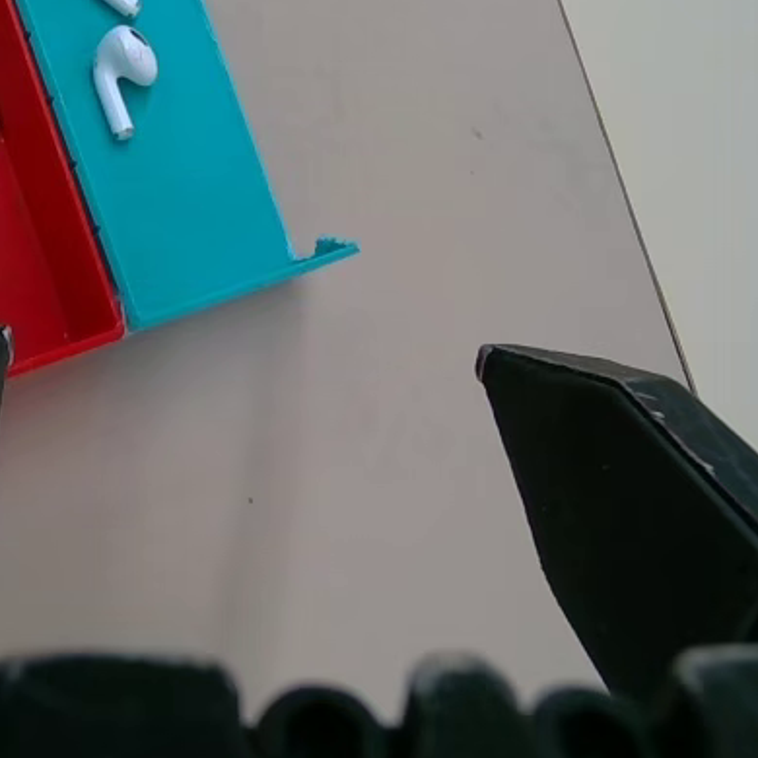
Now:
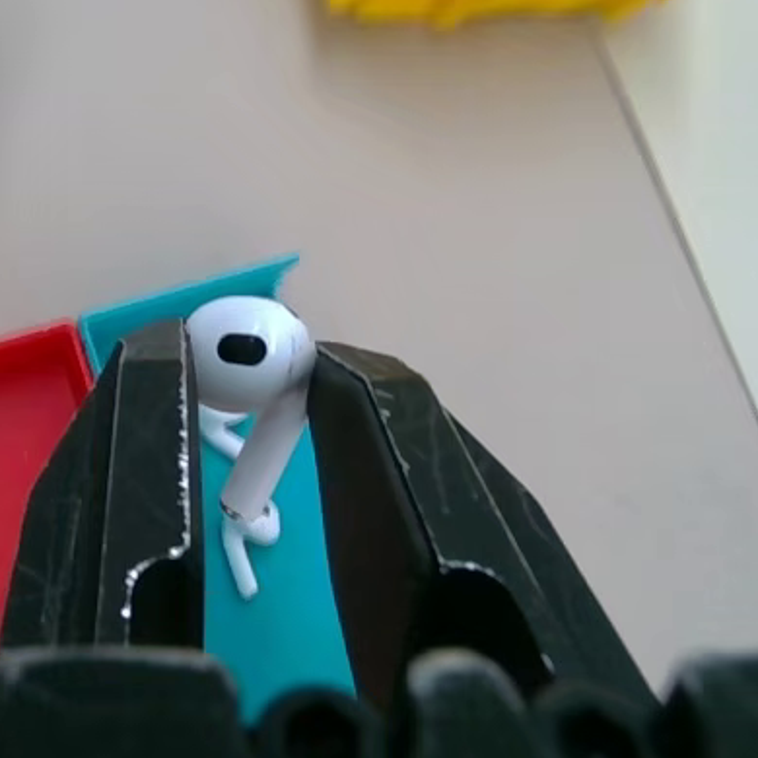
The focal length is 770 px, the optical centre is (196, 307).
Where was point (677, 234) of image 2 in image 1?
out of view
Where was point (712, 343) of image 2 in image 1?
[559, 14]
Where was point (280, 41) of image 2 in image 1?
out of view
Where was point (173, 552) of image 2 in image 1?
on the gripper
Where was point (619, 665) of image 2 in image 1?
on the gripper
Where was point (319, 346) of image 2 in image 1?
on the gripper
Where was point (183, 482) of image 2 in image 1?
on the gripper
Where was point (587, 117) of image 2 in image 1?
out of view
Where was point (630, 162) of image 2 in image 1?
out of view
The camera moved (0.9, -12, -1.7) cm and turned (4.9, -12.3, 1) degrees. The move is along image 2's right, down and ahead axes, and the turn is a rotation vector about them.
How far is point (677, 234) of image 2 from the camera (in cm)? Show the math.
Same point in image 1: out of view, so can't triangulate
Depth ≈ 33.2 cm
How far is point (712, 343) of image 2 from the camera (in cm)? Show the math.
Same point in image 1: (559, 14)
Lens distortion: too large to triangulate
Depth ≈ 32.0 cm
